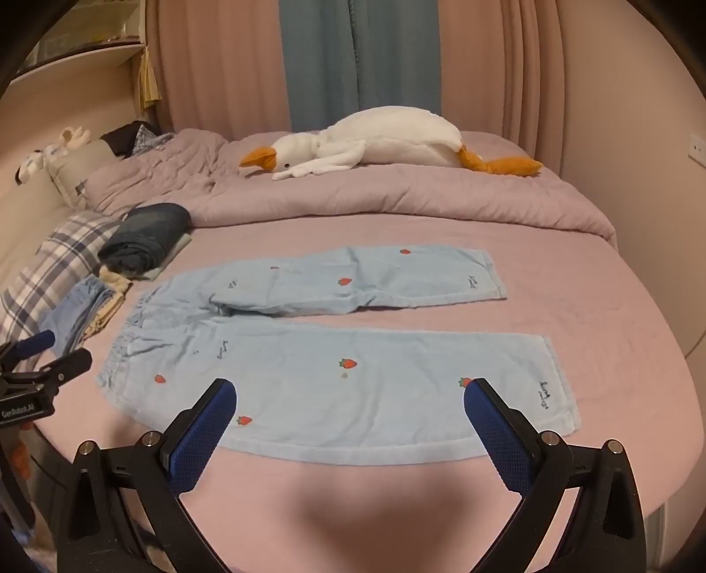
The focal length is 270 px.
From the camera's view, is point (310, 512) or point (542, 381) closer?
point (310, 512)

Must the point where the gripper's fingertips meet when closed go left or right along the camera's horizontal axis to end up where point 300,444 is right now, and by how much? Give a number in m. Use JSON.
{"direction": "left", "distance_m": 0.050}

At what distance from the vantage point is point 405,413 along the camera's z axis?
0.240 metres

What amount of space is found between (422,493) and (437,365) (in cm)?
14.2

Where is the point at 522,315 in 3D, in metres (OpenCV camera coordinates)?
(0.238, 0.024, 0.325)

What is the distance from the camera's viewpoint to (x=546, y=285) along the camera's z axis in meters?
0.362

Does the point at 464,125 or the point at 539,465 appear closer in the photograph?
the point at 539,465

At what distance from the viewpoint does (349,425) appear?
236 mm

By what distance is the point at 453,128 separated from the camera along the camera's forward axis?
0.614 m

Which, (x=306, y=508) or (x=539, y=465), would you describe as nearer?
(x=539, y=465)

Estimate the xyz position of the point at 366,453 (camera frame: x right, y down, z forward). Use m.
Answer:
(0.012, 0.139, 0.213)

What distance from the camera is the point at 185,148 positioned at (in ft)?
3.005

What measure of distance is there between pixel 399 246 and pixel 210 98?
1.380m

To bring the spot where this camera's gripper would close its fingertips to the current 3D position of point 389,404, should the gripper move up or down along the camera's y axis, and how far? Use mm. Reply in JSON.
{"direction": "down", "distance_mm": 69}

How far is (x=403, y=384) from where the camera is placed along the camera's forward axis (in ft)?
0.875

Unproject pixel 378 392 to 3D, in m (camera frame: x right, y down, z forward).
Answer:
(0.027, 0.096, 0.262)

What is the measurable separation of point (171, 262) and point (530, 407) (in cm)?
70.6

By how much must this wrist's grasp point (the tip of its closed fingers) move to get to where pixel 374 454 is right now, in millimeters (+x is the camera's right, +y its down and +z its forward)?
(19, 103, 83)

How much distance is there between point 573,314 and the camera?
0.309m

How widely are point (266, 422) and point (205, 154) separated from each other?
120.2cm

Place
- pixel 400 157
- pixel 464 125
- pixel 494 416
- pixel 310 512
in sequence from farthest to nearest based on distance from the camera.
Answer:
pixel 464 125 → pixel 400 157 → pixel 310 512 → pixel 494 416

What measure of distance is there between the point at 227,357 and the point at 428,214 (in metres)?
0.487

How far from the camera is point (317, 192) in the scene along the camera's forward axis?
1.892 feet

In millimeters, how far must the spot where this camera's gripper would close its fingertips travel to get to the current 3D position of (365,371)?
155

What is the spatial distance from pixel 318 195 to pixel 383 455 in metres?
0.531

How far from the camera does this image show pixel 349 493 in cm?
18.9

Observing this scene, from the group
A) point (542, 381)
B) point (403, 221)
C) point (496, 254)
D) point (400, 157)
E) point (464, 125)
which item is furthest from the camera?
point (464, 125)
